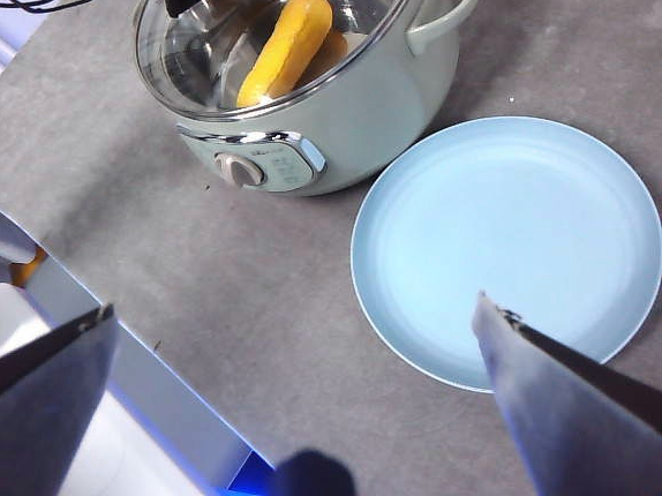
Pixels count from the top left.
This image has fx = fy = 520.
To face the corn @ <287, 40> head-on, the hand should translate 1 cm to the left and 5 cm up.
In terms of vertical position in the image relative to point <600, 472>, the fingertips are further up.
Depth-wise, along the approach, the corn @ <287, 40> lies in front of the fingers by 34 cm.
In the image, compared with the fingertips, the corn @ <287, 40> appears higher.
